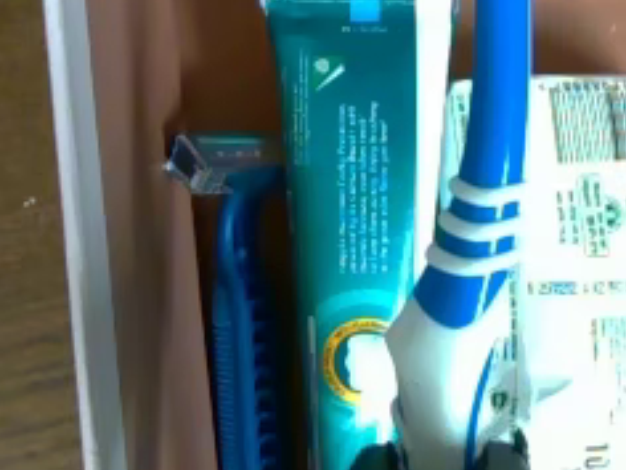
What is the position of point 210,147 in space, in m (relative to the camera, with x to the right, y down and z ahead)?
(-0.018, -0.016, 0.158)

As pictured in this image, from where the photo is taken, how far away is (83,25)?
0.098 metres

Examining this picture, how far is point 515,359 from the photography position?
0.156 meters

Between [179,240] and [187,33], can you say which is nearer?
[179,240]

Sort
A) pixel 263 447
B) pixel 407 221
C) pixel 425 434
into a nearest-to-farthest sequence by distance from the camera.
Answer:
pixel 425 434, pixel 407 221, pixel 263 447

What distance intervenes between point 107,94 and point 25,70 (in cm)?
9.0

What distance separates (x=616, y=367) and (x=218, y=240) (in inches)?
3.18

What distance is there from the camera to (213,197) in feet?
0.586

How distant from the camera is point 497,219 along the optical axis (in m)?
0.082

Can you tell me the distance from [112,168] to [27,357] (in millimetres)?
94

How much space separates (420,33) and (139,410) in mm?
82

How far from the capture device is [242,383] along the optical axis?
0.176 m

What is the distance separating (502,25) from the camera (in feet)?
0.260

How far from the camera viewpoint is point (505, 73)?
80mm

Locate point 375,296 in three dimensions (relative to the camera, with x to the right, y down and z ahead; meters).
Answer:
(0.012, 0.011, 0.156)

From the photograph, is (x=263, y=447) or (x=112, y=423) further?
(x=263, y=447)

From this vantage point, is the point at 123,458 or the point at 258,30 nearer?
the point at 123,458

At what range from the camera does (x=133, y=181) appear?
119 millimetres

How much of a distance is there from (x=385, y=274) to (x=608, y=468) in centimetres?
5.6

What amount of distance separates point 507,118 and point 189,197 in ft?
0.346

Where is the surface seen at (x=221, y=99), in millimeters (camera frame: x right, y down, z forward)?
(-18, -28, 183)

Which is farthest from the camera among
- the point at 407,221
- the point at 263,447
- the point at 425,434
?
the point at 263,447

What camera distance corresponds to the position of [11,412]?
0.187 metres
